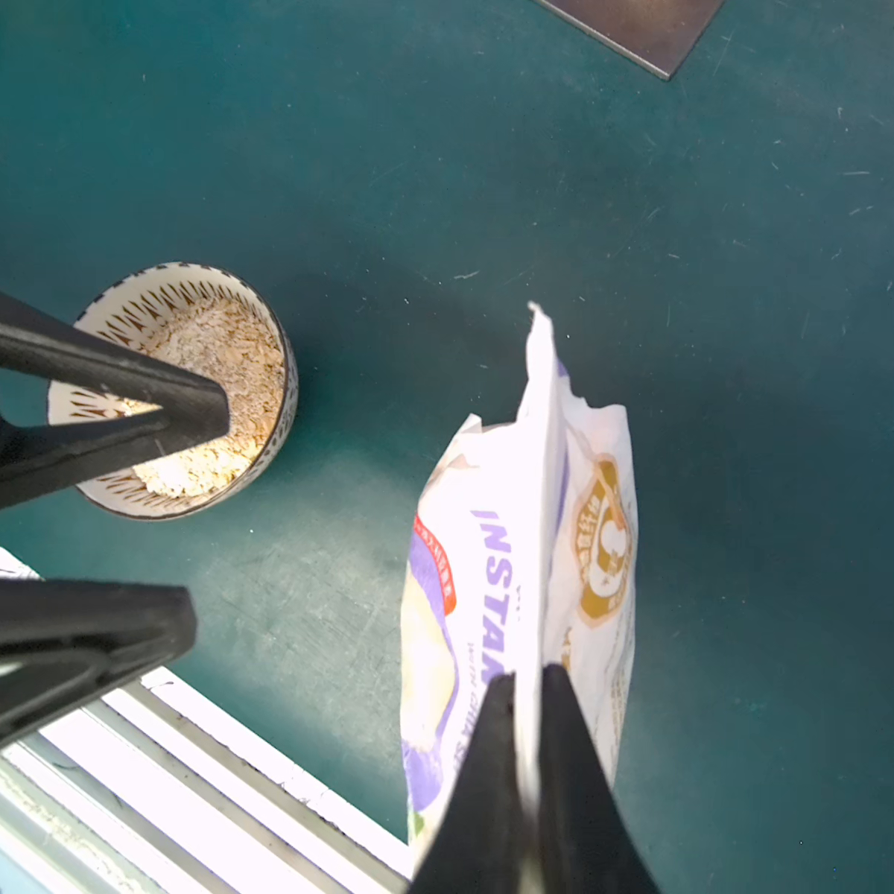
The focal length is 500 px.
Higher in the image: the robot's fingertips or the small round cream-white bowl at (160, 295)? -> The small round cream-white bowl at (160, 295) is higher in the image.
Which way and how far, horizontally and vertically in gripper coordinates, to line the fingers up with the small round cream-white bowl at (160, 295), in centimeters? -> The gripper should go 18 centimeters left and 3 centimeters up.
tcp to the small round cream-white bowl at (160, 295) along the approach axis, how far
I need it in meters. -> Approx. 0.19 meters.
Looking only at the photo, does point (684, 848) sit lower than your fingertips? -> Yes.
